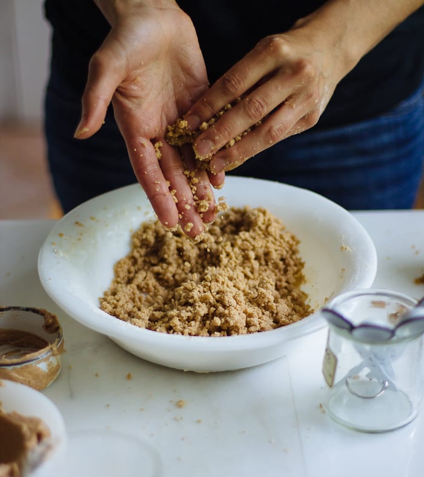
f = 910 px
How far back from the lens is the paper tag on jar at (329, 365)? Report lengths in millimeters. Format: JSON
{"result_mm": 669}

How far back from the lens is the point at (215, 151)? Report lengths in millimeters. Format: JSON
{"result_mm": 755}

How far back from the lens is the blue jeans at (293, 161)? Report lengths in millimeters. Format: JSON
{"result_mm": 976}

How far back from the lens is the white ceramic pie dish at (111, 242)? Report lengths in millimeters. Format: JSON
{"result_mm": 813}

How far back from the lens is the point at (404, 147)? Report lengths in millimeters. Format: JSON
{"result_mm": 1003}

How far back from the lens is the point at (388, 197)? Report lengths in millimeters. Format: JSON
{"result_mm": 1029}

